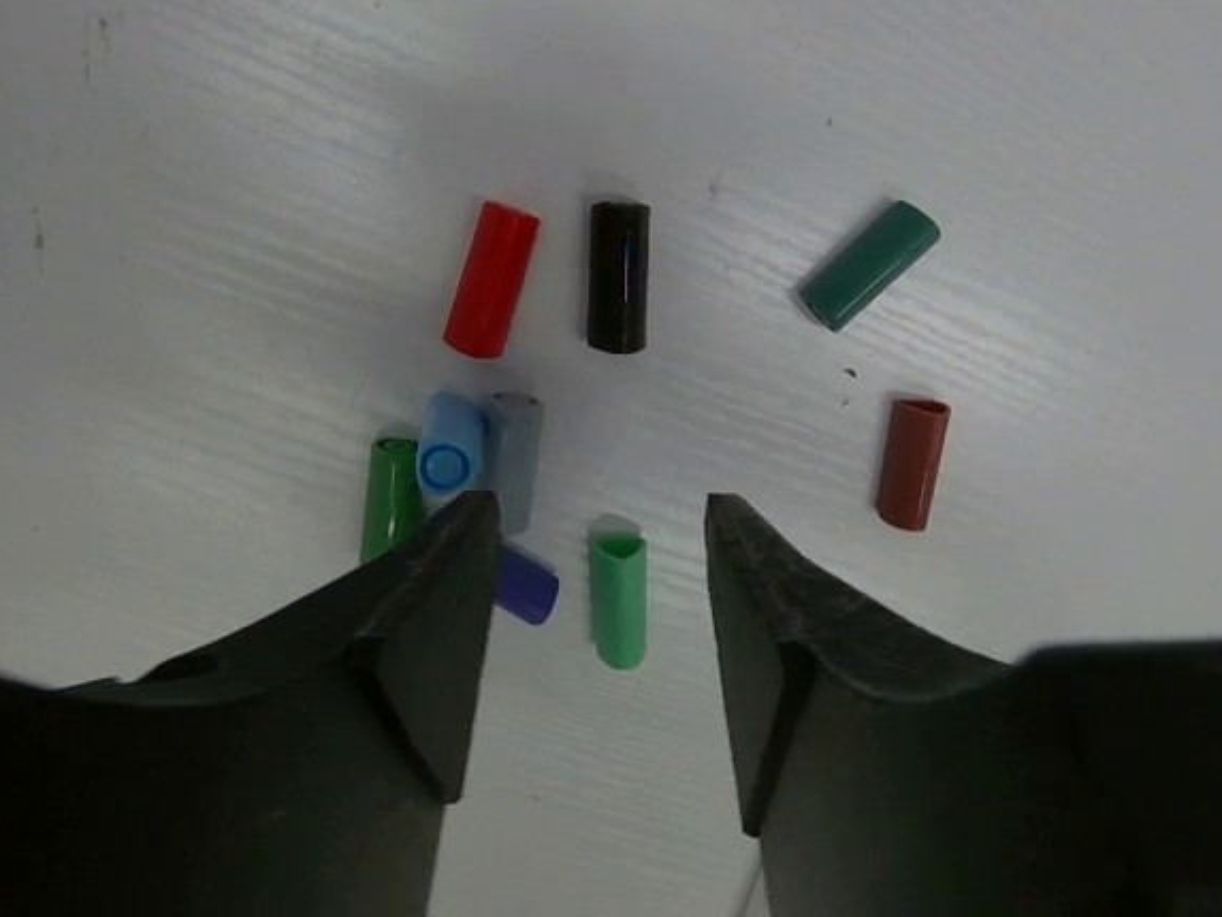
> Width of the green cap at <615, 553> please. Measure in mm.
12 mm.
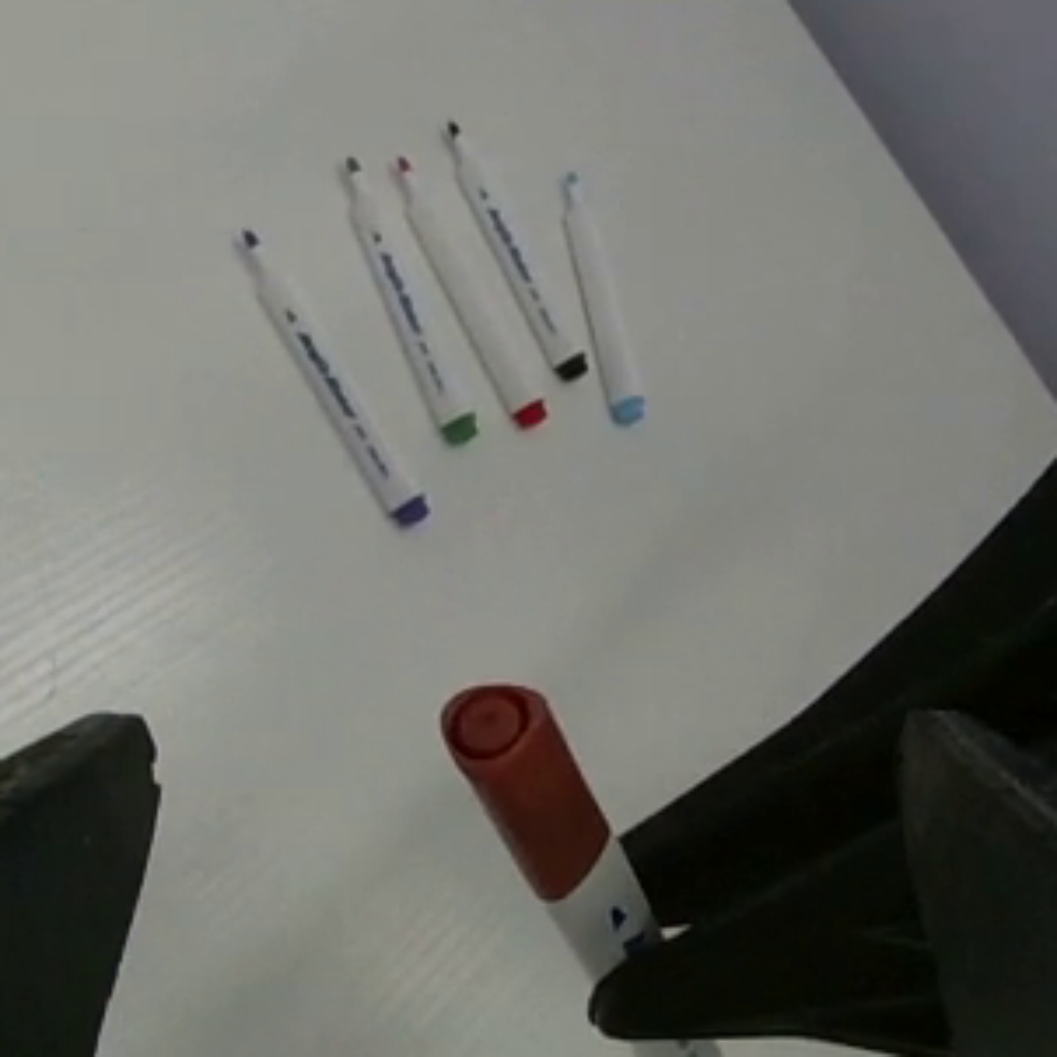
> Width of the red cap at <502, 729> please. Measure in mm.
11 mm.
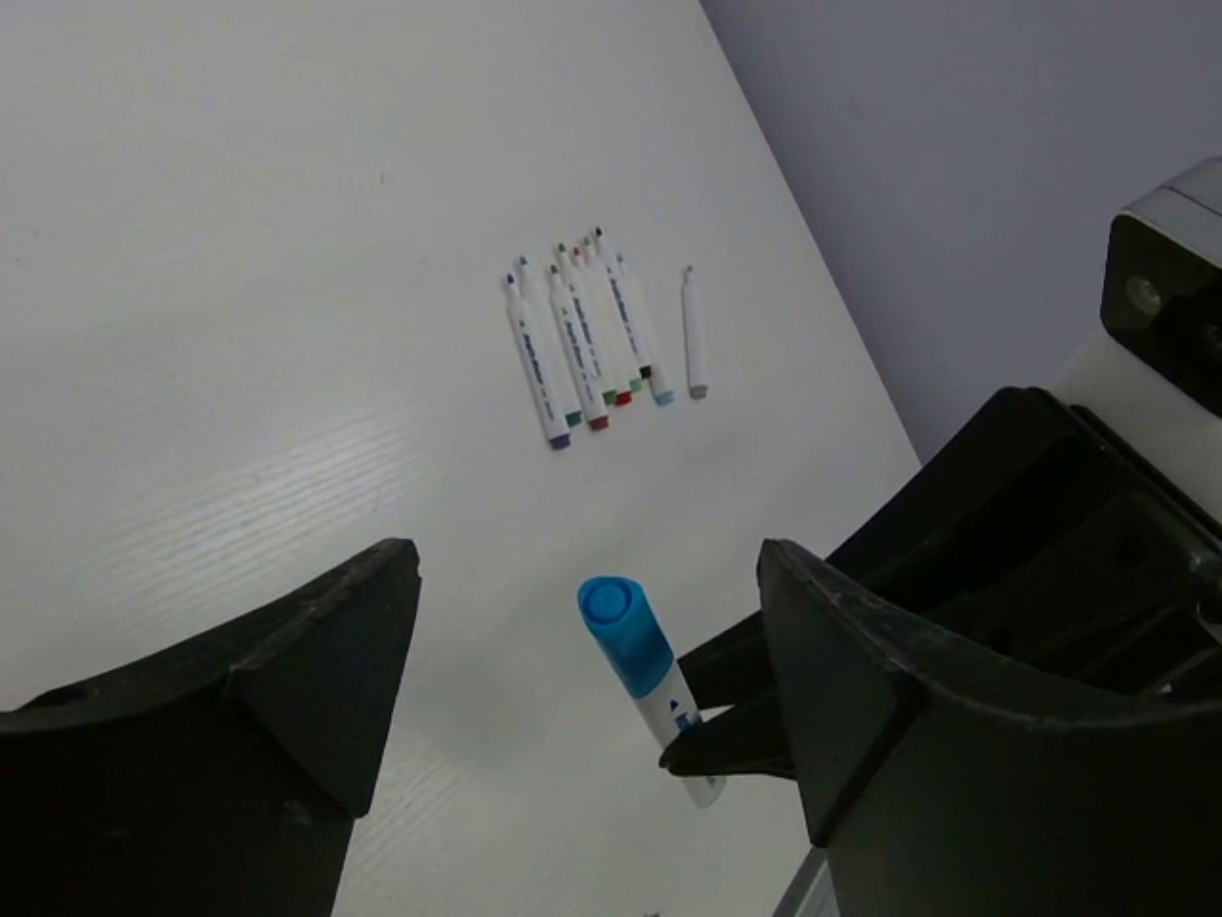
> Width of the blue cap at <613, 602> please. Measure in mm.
12 mm.
